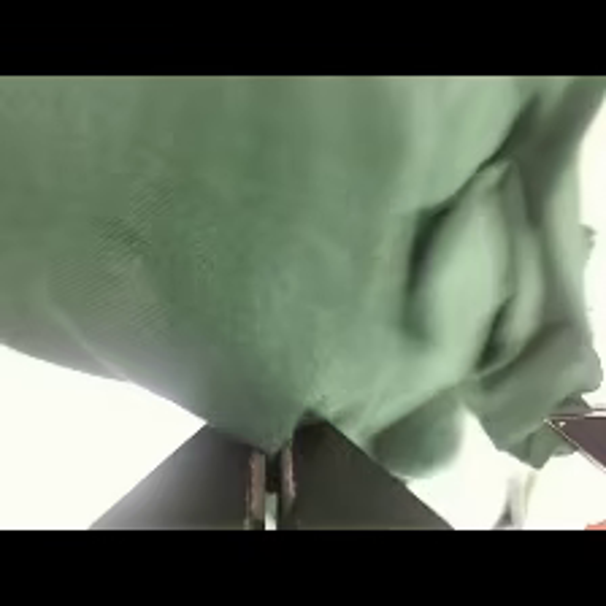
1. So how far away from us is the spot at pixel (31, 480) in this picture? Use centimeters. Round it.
20 cm
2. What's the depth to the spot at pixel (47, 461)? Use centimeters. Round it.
20 cm
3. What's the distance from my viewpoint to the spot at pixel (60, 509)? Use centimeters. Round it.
21 cm
